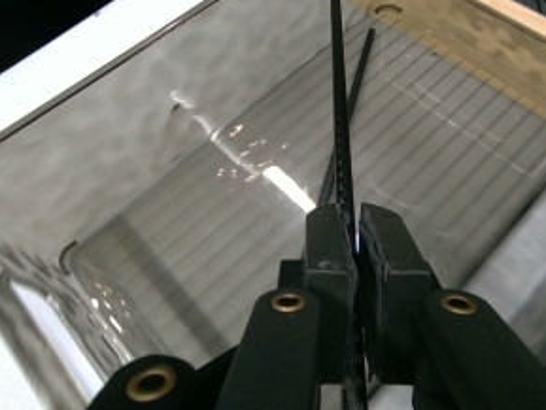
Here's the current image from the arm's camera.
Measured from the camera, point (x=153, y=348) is 194 millimeters away.
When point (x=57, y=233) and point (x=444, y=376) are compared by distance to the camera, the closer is point (x=444, y=376).
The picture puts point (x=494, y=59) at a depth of 227 millimeters.
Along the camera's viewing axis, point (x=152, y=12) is 296 millimeters out.
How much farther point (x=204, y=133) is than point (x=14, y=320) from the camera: 100 millimeters.
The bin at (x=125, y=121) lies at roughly 195 millimeters from the camera.
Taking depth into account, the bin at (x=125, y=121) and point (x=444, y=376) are 177 millimeters apart.
